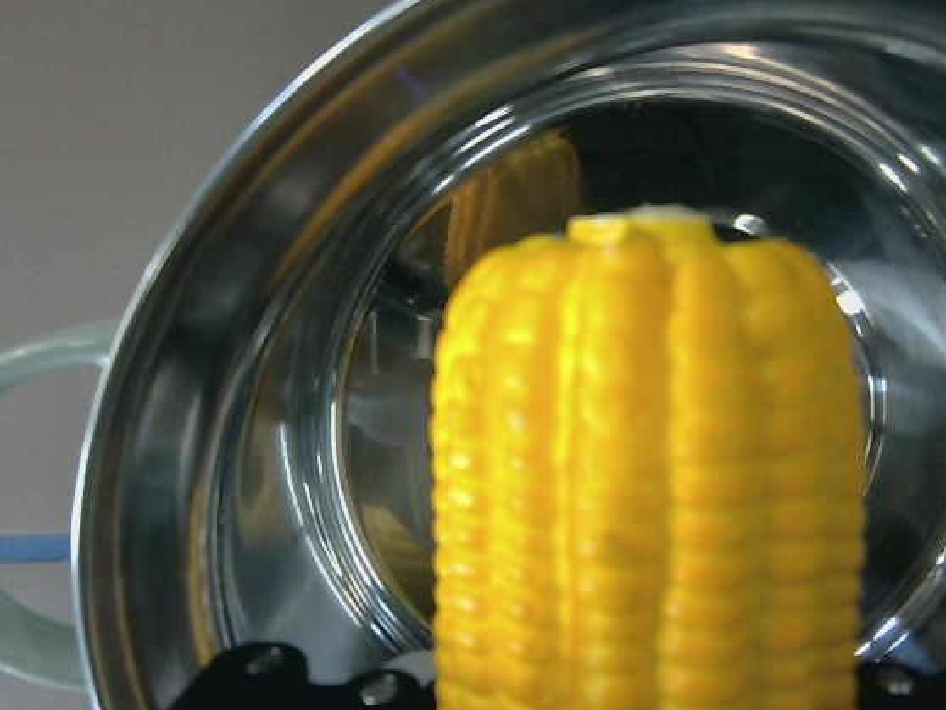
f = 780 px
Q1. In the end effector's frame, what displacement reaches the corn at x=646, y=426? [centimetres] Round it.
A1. It needs 0 cm to the right, 5 cm up and 6 cm back.

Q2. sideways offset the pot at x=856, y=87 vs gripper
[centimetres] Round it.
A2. That's 6 cm to the right.

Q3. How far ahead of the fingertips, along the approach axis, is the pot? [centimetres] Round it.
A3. About 4 cm.

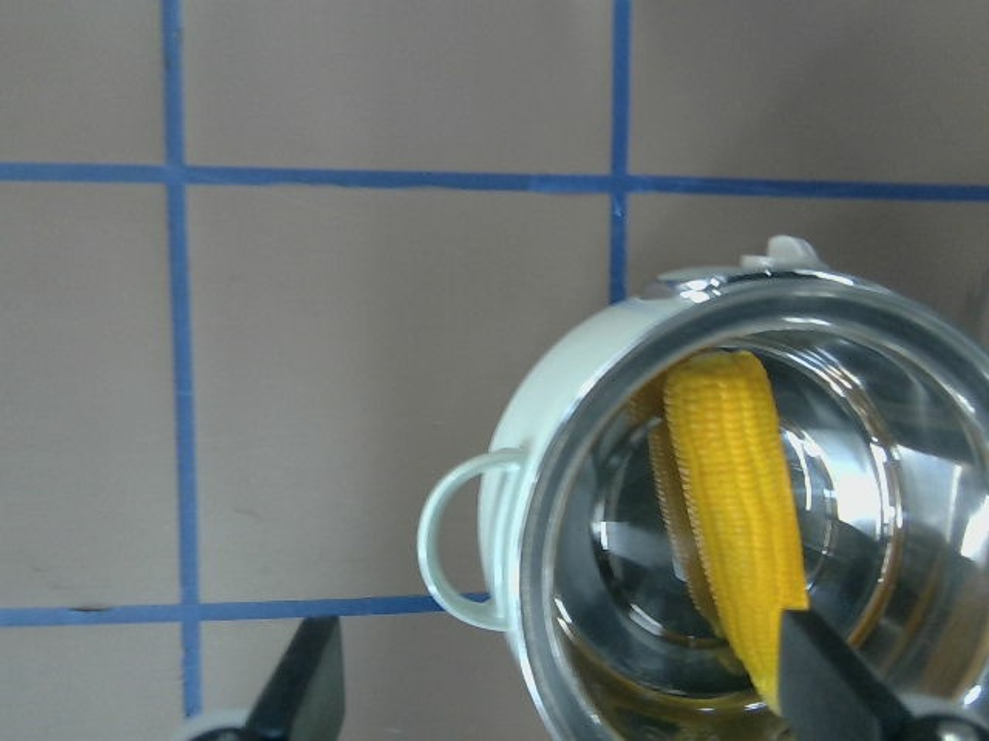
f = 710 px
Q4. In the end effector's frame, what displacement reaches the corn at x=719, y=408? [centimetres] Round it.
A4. It needs 9 cm to the right, 2 cm up and 16 cm forward.

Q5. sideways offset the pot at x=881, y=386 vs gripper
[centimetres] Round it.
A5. That's 17 cm to the right.

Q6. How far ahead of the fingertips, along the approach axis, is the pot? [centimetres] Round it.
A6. About 18 cm.

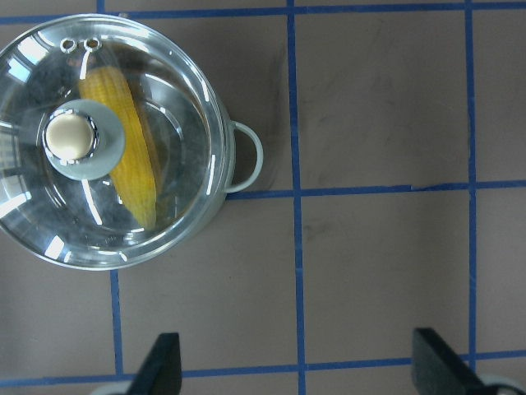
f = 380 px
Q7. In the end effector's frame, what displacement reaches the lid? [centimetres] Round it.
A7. It needs 14 cm to the left, 9 cm up and 17 cm forward.

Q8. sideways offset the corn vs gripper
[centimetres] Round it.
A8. That's 18 cm to the left.

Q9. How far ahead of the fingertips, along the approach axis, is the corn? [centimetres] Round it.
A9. About 25 cm.

